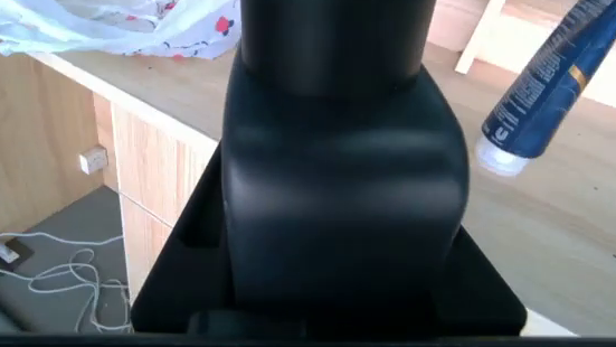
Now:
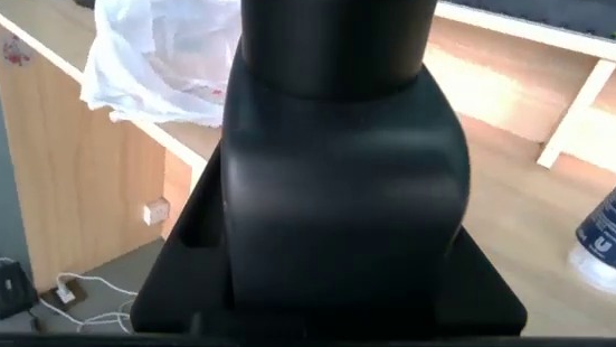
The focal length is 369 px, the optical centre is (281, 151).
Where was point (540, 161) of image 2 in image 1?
[457, 68]
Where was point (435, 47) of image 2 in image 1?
out of view
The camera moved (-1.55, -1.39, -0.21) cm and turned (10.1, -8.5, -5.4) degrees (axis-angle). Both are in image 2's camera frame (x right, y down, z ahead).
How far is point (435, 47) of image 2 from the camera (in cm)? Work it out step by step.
Match in image 1: out of view, so can't triangulate
Depth: about 53.7 cm
